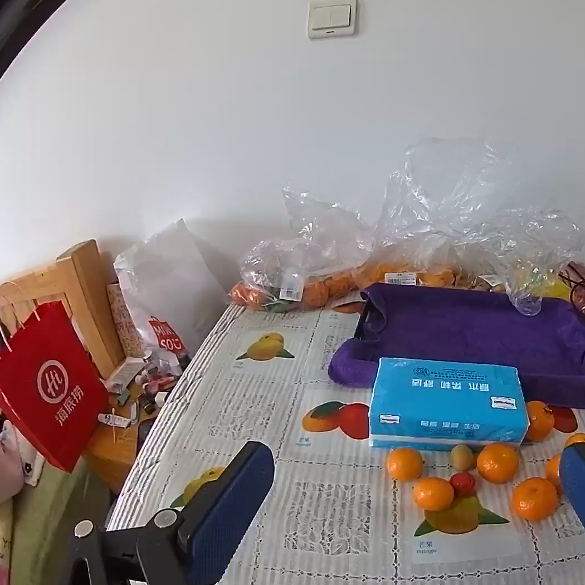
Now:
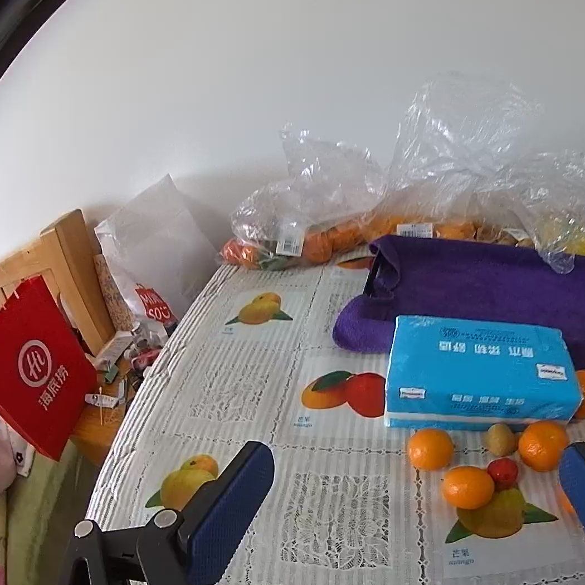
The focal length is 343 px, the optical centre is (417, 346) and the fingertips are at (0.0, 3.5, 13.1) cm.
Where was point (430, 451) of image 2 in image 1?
[403, 465]
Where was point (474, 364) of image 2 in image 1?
[440, 396]
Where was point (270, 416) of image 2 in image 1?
[276, 437]
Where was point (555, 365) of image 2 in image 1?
[507, 397]
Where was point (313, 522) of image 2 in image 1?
[310, 519]
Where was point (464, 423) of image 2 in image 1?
[432, 444]
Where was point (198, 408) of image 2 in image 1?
[215, 428]
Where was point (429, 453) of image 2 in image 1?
[402, 467]
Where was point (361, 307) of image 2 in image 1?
[352, 349]
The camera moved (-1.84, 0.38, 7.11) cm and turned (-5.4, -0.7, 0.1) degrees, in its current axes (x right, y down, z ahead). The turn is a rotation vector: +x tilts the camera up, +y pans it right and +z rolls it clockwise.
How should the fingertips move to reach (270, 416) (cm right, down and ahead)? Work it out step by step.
In image 1: (276, 437)
Lens distortion: too large to triangulate
Depth by eye ≈ 28.1 cm
Right of the camera ≈ -13.1 cm
Down from the camera ≈ 6.2 cm
Offset = (right, down, depth) - fingertips = (-13.1, 6.2, 28.1) - (0.0, 3.5, 13.1) = (-13.1, 2.7, 15.0) cm
Would the fingertips close on that exact spot? no
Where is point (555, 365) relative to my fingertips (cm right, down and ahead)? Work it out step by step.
In image 1: (507, 397)
Lens distortion: too large to triangulate
Depth by eye ≈ 26.2 cm
Right of the camera ≈ 11.2 cm
Down from the camera ≈ 1.5 cm
Offset = (right, down, depth) - fingertips = (11.2, 1.5, 26.2) - (0.0, 3.5, 13.1) = (11.2, -2.0, 13.1) cm
Would the fingertips close on that exact spot? no
